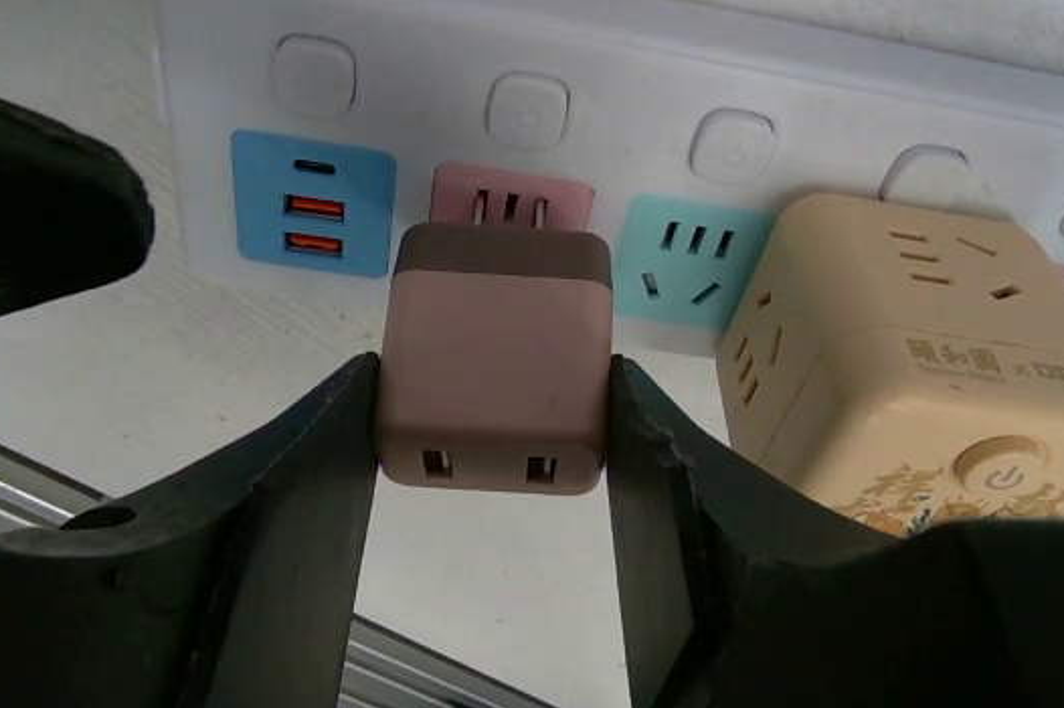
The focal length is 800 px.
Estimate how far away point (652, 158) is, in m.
0.163
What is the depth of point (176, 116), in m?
0.158
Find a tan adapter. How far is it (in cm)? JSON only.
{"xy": [917, 373], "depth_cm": 12.5}
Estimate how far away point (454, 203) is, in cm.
17.0
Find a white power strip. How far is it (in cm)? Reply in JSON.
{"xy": [403, 39], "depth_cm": 14.8}
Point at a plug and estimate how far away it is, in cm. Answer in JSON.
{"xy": [498, 328], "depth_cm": 13.9}
